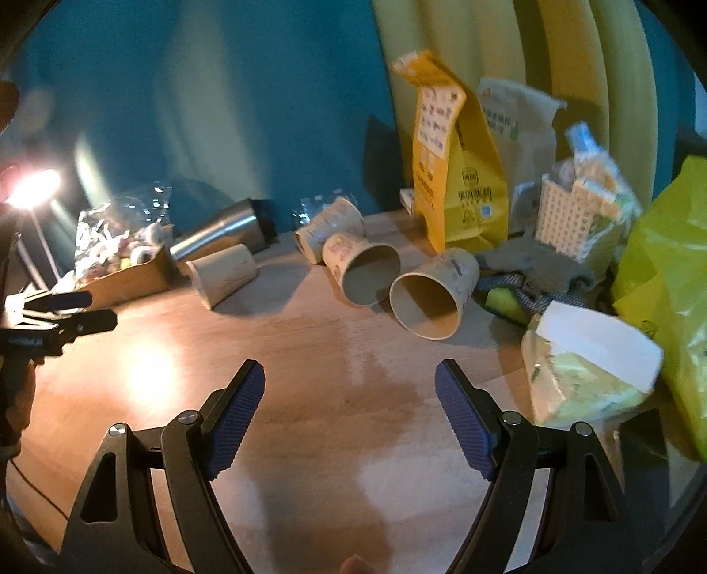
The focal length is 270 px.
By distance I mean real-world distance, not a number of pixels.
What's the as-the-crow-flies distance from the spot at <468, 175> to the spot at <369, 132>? 22.7 cm.
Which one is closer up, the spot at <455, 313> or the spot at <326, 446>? The spot at <326, 446>.
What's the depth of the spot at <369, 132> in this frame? 41.3 cm.
